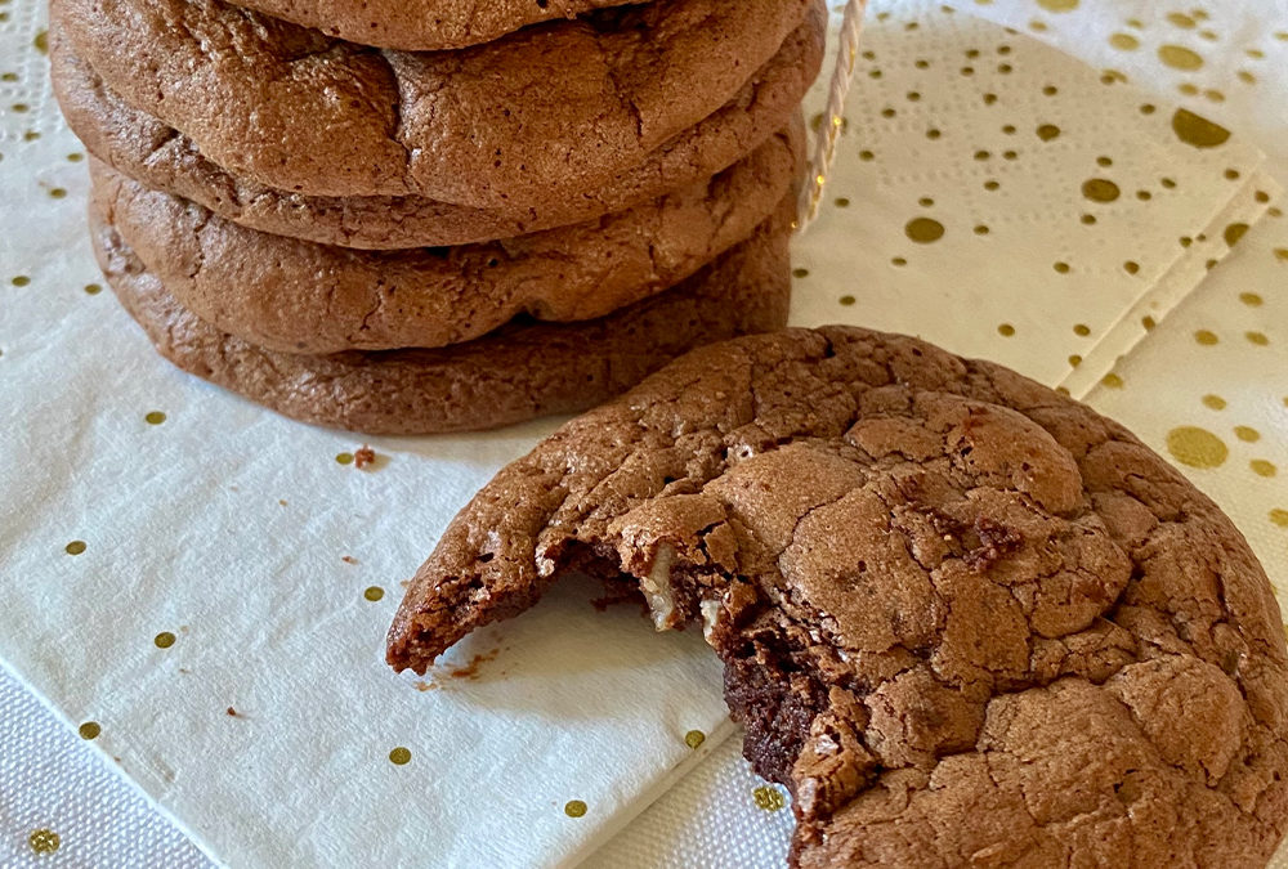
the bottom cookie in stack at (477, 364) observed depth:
22.3 centimeters.
